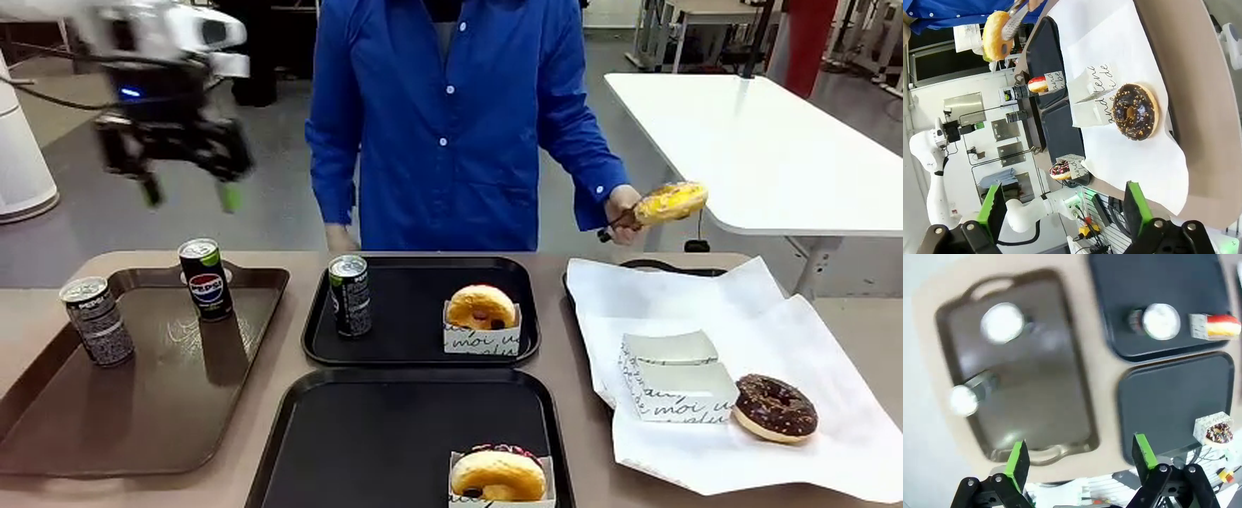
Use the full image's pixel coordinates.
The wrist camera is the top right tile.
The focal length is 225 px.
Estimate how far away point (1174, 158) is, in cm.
30.6
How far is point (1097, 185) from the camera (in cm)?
57.6
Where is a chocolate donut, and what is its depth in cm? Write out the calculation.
Position in the image: (1135, 111)
Edge pixels: (1135, 83), (1135, 140)
Apparent size = 140 - 83 = 57 px
Real size ≈ 9.3 cm
Depth = focal length · real size / apparent size = 225 · 9.3 / 57 = 36.7 cm
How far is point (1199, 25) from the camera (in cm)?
24.3
